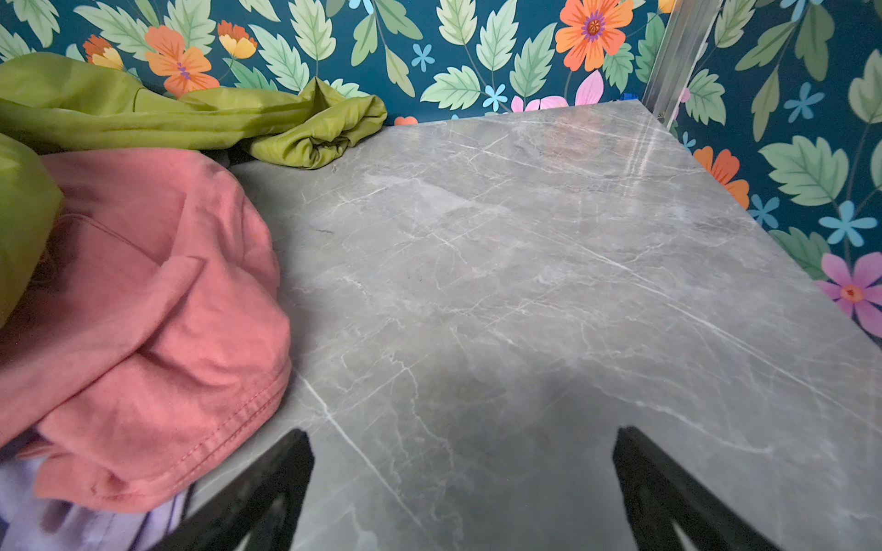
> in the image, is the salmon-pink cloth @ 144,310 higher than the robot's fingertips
yes
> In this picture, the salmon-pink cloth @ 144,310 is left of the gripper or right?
left
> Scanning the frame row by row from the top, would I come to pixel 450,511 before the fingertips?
no
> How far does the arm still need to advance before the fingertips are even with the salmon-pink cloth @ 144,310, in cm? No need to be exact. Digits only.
8
